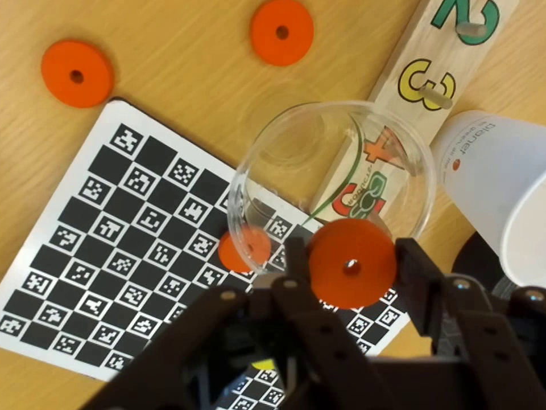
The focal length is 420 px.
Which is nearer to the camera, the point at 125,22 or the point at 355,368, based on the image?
the point at 355,368

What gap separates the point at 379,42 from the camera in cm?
26.1

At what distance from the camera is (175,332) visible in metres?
0.103

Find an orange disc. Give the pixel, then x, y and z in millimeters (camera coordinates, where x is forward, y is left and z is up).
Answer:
[351, 247], at (164, -31, -17)

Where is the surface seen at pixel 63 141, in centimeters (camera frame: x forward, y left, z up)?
(25.8, 12.9, 3.9)

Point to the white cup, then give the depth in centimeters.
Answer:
(515, 165), 21.2 centimeters

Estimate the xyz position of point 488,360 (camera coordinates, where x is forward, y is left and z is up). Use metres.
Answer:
(0.086, -0.045, -0.032)

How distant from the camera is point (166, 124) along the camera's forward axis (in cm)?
26.3

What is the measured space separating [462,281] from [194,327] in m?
0.081

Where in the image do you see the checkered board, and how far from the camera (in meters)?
(135, 250), 0.287 meters

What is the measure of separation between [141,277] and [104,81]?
0.135m

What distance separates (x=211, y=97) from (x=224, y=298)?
0.173m

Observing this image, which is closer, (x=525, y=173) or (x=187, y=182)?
(x=525, y=173)

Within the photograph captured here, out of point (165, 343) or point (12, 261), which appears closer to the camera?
point (165, 343)

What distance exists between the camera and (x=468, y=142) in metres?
0.255

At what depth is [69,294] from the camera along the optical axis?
29.1 centimetres

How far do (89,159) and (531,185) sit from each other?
0.243 m

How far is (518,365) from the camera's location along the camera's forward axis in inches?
3.32

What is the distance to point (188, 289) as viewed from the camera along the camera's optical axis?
0.309 meters

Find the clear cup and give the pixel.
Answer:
(303, 171)

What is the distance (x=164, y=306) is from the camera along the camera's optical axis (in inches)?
12.22
